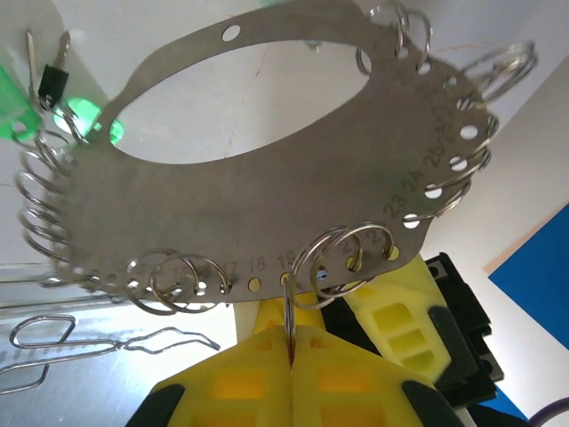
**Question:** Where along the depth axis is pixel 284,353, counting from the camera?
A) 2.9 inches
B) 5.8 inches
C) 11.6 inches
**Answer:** A) 2.9 inches

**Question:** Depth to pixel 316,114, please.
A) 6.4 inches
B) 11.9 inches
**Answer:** B) 11.9 inches

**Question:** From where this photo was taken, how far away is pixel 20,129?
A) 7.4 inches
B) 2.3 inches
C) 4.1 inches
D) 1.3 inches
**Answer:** A) 7.4 inches

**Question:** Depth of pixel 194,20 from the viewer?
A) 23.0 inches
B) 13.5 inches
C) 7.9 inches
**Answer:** C) 7.9 inches

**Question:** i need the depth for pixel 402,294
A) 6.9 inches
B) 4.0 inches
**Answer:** B) 4.0 inches

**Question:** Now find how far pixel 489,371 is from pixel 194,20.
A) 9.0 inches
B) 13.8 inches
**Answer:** A) 9.0 inches

